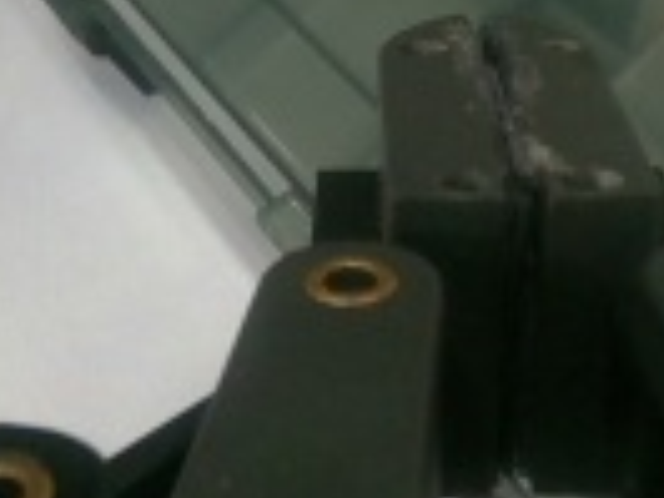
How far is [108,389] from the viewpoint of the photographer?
21.9 centimetres

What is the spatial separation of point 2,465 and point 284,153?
0.387 ft

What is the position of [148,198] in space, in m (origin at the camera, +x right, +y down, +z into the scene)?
(-0.038, -0.011, 0.231)

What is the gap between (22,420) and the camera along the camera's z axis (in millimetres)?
224

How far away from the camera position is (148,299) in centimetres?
22.2

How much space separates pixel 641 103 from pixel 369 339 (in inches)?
3.84

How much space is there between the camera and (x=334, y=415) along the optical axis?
0.209 feet

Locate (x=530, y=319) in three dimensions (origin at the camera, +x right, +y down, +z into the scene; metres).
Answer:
(0.015, 0.005, 0.083)

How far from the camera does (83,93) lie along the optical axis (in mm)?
249

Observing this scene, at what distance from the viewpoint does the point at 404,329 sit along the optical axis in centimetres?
7.3

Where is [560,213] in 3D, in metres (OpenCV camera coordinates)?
(0.017, -0.003, 0.080)

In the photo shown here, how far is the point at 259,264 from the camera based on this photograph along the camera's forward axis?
0.215 metres

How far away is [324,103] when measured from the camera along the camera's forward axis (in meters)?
0.177

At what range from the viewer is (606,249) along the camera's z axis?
8.1cm
